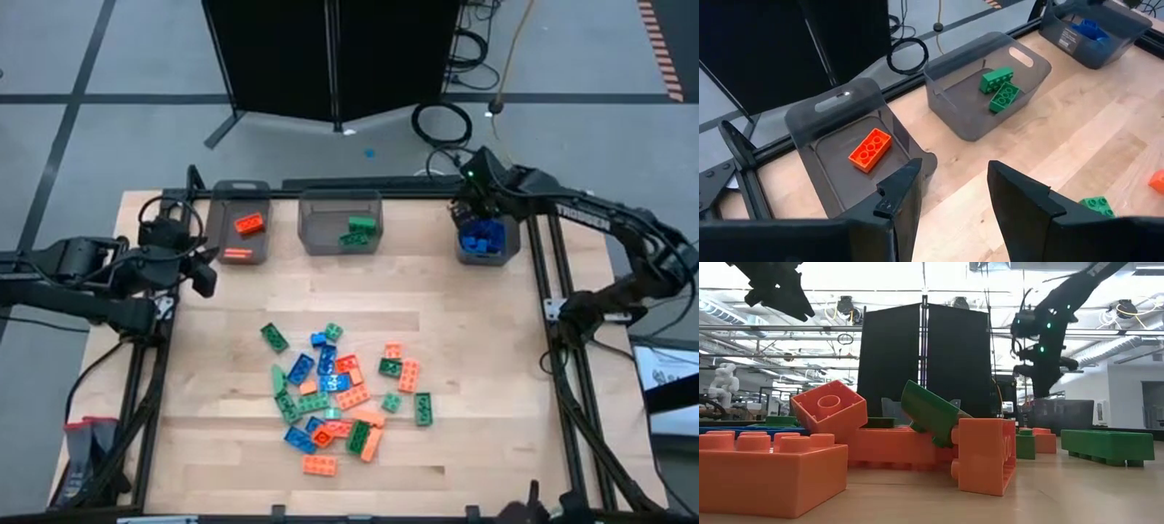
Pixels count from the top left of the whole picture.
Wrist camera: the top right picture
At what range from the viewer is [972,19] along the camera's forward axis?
2161mm

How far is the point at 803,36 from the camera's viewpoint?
121.6cm

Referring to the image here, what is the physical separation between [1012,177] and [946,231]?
267 mm

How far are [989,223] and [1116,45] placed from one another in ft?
1.534

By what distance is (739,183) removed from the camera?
1.074ft

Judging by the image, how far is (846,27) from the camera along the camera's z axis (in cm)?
136.9

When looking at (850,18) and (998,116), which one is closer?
(998,116)

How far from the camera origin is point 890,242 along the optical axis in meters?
0.058

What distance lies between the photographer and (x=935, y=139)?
0.407 meters

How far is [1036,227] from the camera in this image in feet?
0.211

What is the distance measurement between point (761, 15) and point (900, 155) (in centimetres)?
116.3

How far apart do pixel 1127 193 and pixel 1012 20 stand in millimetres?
2187

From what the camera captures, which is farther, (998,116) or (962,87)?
(962,87)

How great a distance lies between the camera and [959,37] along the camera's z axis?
199.6 centimetres

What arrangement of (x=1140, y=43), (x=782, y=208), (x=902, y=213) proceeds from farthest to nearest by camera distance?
(x=1140, y=43), (x=782, y=208), (x=902, y=213)

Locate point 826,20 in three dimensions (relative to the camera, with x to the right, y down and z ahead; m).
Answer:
(-0.572, -0.604, 1.248)

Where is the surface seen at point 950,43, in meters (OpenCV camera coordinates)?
(0.135, -0.739, 1.937)
